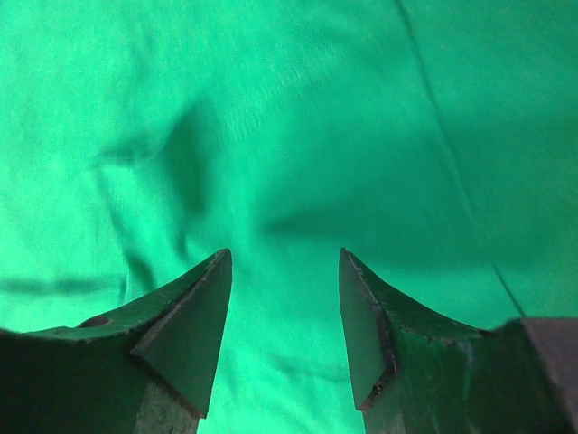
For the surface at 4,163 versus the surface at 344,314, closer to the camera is the surface at 344,314.
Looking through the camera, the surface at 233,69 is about 144 mm away.
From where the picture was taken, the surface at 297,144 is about 150 mm away.
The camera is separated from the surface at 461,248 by 151 mm.
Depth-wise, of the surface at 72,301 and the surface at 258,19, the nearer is the surface at 258,19.
